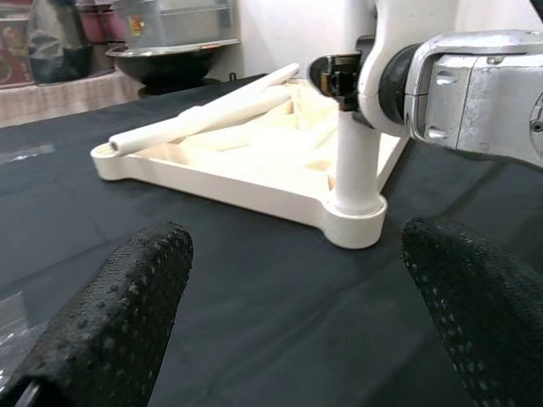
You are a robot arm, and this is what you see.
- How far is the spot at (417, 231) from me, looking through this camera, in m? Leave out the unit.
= 0.095
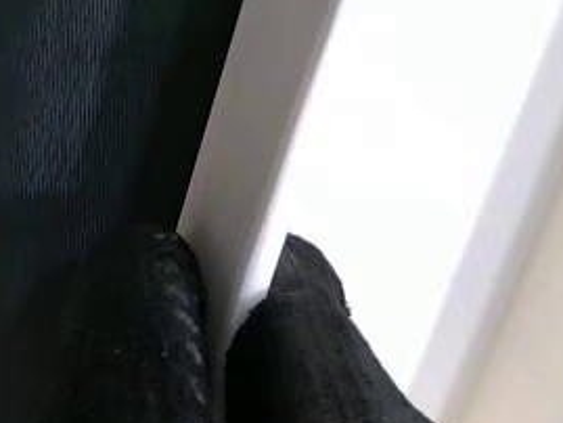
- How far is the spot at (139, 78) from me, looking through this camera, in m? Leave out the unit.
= 0.107
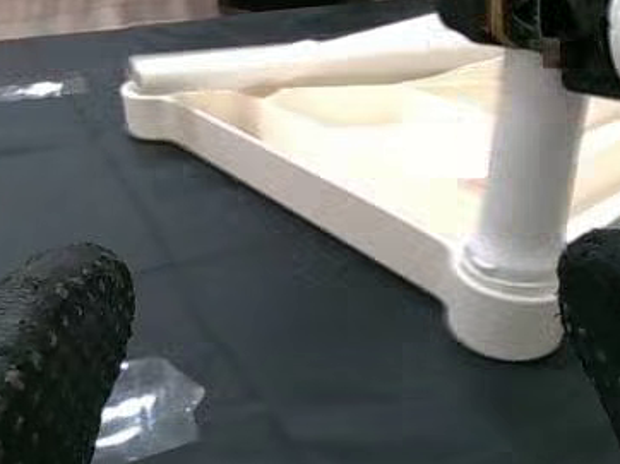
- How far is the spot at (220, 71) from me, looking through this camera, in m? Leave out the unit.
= 0.491
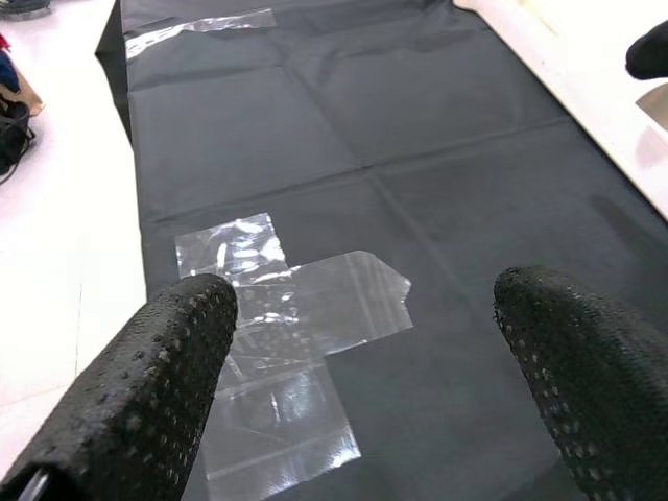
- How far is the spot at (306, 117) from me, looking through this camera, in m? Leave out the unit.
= 0.323
